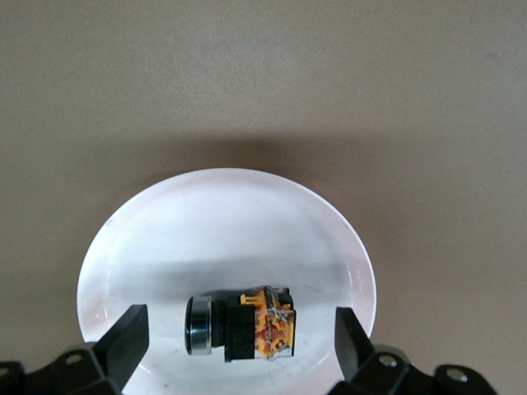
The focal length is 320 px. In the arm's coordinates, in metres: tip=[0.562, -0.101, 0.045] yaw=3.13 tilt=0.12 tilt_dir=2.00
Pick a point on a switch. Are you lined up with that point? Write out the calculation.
Switch: pixel (239, 325)
Where the gripper would land: (244, 272)
Error right in the image: about -0.004 m
Error up in the image: about -0.021 m
Image right, in the arm's axes = (cos(yaw), sin(yaw)) = (cos(3.13), sin(3.13)) = (-1.000, 0.012)
Image up, in the arm's axes = (-sin(yaw), cos(yaw)) = (-0.012, -1.000)
Move = error right * image right + error up * image up = -0.004 * (-1.000, 0.012) + (-0.021) * (-0.012, -1.000) = (0.004, 0.021) m
Target = tip + move = (0.562, -0.101) + (0.004, 0.021) = (0.566, -0.080) m
Distance to move = sqrt(0.004^2 + 0.021^2) = 0.021 m
Lined up (within 0.02 m)? 0.021 >= 0.02, so no
